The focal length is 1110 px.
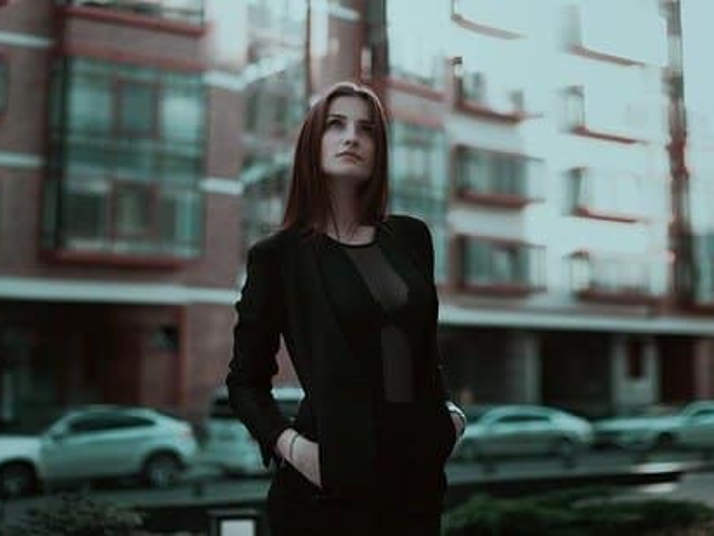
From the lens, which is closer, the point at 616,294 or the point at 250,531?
the point at 250,531

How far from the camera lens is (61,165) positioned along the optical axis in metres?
20.0

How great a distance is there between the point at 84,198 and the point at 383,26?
47.6 ft

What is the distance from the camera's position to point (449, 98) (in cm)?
2495

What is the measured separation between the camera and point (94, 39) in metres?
20.2

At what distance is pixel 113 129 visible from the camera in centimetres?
2039

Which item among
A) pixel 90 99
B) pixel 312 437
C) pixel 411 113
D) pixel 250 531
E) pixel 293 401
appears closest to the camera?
pixel 312 437

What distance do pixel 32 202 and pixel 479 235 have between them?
10.8 meters

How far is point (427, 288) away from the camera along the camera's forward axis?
2073 mm

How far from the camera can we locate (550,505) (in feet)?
23.9

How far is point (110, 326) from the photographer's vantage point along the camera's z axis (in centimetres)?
2244

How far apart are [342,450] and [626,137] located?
1044cm

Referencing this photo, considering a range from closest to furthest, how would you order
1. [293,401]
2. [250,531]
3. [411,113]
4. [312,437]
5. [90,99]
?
1. [312,437]
2. [250,531]
3. [293,401]
4. [90,99]
5. [411,113]

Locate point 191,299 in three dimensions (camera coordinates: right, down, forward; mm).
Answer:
(-3238, 610, 21844)

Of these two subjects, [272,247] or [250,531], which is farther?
[250,531]

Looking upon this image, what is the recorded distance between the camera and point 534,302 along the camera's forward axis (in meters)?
27.5

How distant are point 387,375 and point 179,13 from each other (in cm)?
1993

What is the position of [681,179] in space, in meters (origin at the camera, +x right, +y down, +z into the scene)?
(7.96, -2.16, 27.22)

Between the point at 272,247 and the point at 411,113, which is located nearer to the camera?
the point at 272,247

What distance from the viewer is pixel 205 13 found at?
21294 mm

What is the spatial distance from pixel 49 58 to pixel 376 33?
1461 centimetres

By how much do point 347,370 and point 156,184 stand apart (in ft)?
63.1

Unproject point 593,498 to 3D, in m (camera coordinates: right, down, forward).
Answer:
(1.62, 1.58, 7.64)
